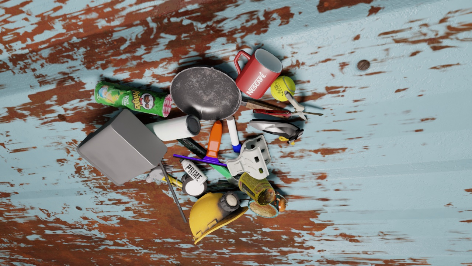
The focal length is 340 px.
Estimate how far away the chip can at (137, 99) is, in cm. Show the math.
Edges: (94, 90), (171, 106)
Real size parallel to the image plane: about 23.7 cm
Size in pixels = sqrt((171 - 94)^2 + (106 - 90)^2) = 79 px
Depth = focal length * real size / size in pixels = 340 * 23.7 / 79 = 102.0 cm
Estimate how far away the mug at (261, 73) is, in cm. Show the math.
Edges: (258, 48), (258, 98)
Real size parallel to the image plane: about 12.9 cm
Size in pixels = 98 - 48 = 50 px
Depth = focal length * real size / size in pixels = 340 * 12.9 / 50 = 87.7 cm
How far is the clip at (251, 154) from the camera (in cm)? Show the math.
Edges: (226, 161), (270, 161)
Real size parallel to the image plane: about 13.8 cm
Size in pixels = 270 - 226 = 44 px
Depth = focal length * real size / size in pixels = 340 * 13.8 / 44 = 106.6 cm
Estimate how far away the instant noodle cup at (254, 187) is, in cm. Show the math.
Edges: (241, 175), (274, 200)
Real size parallel to the image plane: about 13.7 cm
Size in pixels = sqrt((274 - 241)^2 + (200 - 175)^2) = 41 px
Depth = focal length * real size / size in pixels = 340 * 13.7 / 41 = 113.6 cm
